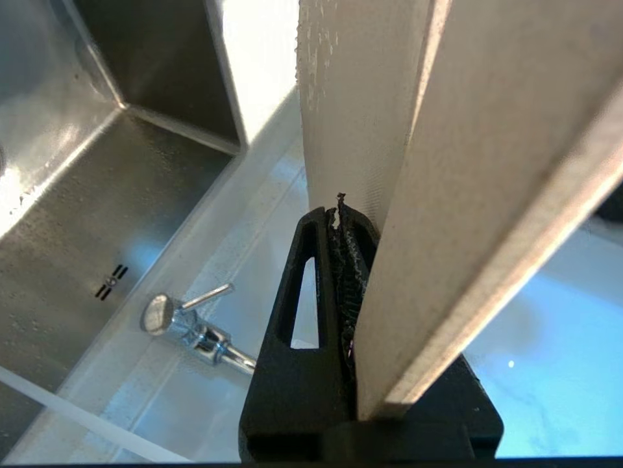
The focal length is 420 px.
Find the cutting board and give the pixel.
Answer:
[468, 163]

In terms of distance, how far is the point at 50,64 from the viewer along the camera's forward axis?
50.1cm

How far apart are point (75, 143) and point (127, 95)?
0.10 metres

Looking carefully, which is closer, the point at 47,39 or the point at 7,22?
the point at 7,22

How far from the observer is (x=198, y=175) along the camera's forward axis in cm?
58.7

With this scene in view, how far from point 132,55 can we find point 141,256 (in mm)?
259

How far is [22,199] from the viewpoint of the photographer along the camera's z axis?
1.765ft

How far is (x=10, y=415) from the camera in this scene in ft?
1.43

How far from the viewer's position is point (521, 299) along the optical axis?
61.6 centimetres

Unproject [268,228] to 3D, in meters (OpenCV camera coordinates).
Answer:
(-0.071, -0.009, 0.661)

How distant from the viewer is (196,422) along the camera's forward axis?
1.704 feet

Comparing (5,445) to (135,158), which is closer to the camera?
(5,445)

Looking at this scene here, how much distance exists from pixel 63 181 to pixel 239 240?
261 millimetres

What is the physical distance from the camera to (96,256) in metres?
0.52

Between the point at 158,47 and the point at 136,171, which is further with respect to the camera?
the point at 136,171

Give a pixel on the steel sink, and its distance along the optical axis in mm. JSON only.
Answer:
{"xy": [47, 214], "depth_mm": 546}

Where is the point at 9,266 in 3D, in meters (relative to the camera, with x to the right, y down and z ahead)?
(-0.384, 0.041, 0.511)

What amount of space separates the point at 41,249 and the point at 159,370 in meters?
0.22

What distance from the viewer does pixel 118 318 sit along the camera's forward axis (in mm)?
491
